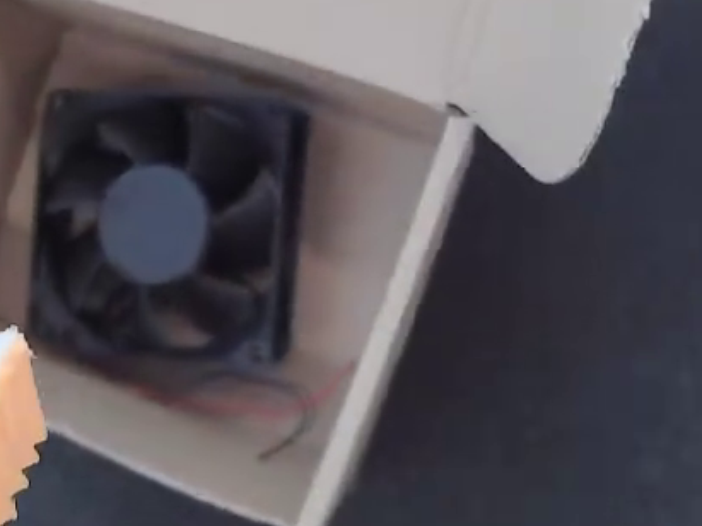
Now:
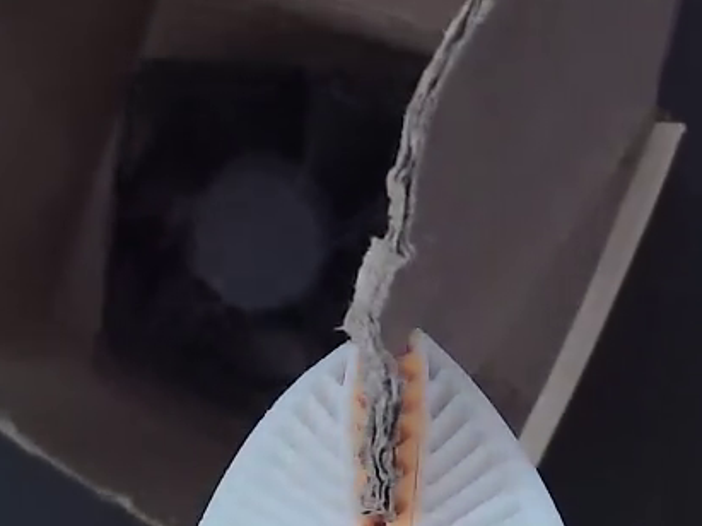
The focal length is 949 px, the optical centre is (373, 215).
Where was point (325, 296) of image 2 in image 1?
[207, 272]
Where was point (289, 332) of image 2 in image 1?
[178, 306]
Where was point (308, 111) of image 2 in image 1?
[191, 125]
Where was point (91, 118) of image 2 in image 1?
[10, 143]
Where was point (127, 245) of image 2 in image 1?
[44, 241]
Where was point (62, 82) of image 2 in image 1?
out of view
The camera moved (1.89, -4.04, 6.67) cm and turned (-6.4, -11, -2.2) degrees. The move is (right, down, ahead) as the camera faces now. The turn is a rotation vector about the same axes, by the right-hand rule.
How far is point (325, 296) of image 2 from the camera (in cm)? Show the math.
In image 1: (207, 272)
Lens distortion: small
Corrected for the turn = (207, 272) rotated by (6.4, 11, 2.2) degrees = (391, 163)
Disparity in y = 163 - 296 = -133 px
Pixels from centre = 163 - 215 = -52 px
Depth = (focal length * move down - pixels from centre * move ahead) / disparity = (949 * (-4.04) - (-52) * 6.67) / (-133) = (-3833.96 - (-346.84)) / (-133) = -3487.12 / (-133) = 26.2 cm
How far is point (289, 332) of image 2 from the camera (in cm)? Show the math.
In image 1: (178, 306)
Lens distortion: small
Corrected for the turn = (178, 306) rotated by (6.4, 11, 2.2) degrees = (362, 195)
Disparity in y = 195 - 332 = -137 px
Pixels from centre = 195 - 215 = -20 px
Depth = (focal length * move down - pixels from centre * move ahead) / disparity = (949 * (-4.04) - (-20) * 6.67) / (-137) = (-3833.96 - (-133.4)) / (-137) = -3700.56 / (-137) = 27.0 cm
